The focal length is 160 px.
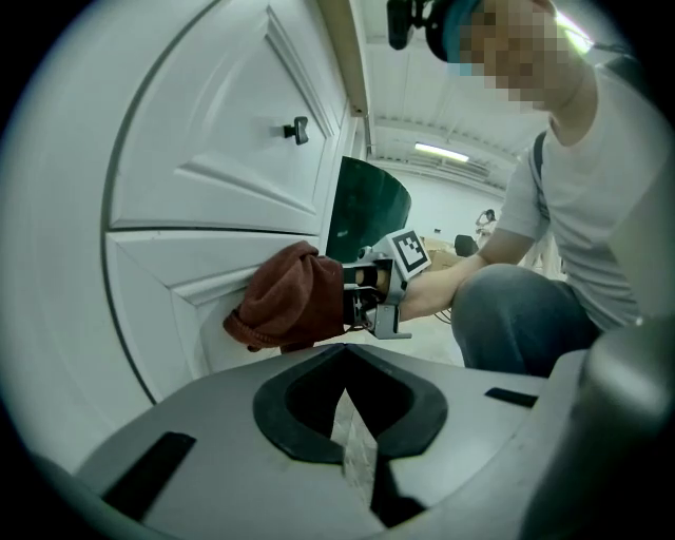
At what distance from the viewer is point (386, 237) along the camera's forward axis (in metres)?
0.204

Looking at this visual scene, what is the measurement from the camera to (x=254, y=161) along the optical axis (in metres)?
0.114

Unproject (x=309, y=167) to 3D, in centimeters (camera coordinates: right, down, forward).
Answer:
(-4.4, -14.9, 21.1)

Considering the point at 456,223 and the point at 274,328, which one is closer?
the point at 274,328

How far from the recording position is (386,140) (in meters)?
2.910

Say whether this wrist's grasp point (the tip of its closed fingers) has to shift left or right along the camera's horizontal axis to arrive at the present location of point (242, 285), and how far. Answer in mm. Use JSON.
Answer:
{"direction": "left", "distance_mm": 95}

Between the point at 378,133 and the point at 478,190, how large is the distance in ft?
10.001

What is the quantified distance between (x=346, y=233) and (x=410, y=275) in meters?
0.387

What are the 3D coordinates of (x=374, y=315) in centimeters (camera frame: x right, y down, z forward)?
(4.8, 6.5, 20.7)

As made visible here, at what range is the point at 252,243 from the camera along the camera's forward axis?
132 millimetres

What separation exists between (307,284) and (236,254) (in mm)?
72

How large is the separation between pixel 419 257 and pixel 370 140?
12.724ft

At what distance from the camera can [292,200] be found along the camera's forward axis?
0.603ft

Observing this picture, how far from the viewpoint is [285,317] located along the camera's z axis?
0.136m

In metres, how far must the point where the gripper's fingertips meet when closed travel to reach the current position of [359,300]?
0.105

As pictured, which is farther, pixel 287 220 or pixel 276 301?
pixel 287 220

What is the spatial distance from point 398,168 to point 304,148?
173.08 inches

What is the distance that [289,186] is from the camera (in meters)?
0.177

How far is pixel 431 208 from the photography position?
3588 mm

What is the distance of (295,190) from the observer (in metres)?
0.194

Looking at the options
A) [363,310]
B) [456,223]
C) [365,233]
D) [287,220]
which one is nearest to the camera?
[287,220]

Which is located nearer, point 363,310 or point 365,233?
point 363,310

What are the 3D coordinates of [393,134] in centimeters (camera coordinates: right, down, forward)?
(110.5, -270.3, 256.9)

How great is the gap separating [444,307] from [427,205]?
4.290 metres

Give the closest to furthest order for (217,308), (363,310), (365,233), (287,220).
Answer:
(217,308) → (287,220) → (363,310) → (365,233)

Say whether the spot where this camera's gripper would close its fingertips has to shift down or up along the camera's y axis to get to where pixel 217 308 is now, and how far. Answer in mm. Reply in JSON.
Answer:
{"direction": "up", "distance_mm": 22}

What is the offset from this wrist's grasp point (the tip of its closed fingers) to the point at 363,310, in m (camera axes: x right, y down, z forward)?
(0.025, 0.005, 0.104)
